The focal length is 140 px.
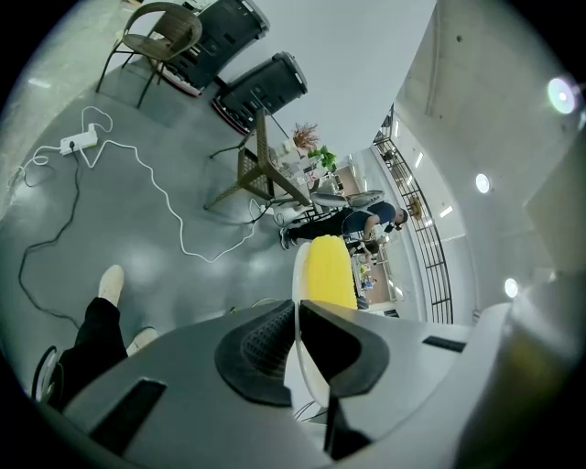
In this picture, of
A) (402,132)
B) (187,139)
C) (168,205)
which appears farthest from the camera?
(402,132)

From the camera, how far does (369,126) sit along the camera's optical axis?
256.6cm

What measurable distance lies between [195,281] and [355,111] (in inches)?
141.14

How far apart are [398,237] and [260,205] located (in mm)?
5233

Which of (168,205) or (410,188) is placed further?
(410,188)

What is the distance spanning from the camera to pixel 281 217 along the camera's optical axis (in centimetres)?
202.9

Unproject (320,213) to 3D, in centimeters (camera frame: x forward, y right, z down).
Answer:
(238.1, 43.9, -36.1)

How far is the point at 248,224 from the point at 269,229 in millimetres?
354

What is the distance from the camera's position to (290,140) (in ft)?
3.028

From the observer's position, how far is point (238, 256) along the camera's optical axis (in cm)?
113.2

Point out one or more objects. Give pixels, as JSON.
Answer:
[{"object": "corn", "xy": [330, 271]}]

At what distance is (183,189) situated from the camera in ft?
2.647

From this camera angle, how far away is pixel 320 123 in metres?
2.304

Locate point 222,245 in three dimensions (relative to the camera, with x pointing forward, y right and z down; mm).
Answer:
(1020, -570, 91)

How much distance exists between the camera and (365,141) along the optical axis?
310.8 cm

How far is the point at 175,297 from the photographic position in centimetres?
59.9

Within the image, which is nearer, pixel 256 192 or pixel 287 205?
pixel 256 192

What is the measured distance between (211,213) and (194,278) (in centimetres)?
51.6
